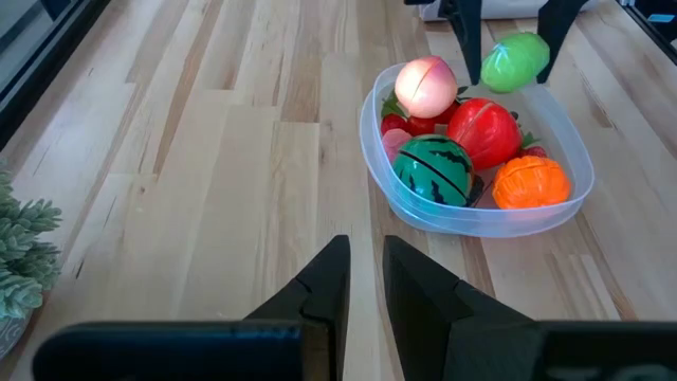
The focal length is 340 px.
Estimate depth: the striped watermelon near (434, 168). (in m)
~0.238 m
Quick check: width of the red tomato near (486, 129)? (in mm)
~56 mm
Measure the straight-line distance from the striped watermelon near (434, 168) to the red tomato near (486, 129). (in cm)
~5.4 cm
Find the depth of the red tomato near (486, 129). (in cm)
~25.3 cm
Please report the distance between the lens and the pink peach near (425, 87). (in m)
~0.275 m
